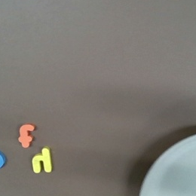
pixel (x=98, y=165) depth ... 38 centimetres
d(pixel (x=98, y=165), pixel (x=118, y=188)) ... 4 centimetres
pixel (x=80, y=87) distance from viewpoint ... 36 centimetres
distance from camera to pixel (x=118, y=188) ... 39 centimetres
pixel (x=169, y=152) depth ... 36 centimetres
estimated 3D distance, pixel (x=120, y=179) to pixel (x=80, y=87) ... 13 centimetres
depth to pixel (x=42, y=147) ... 38 centimetres
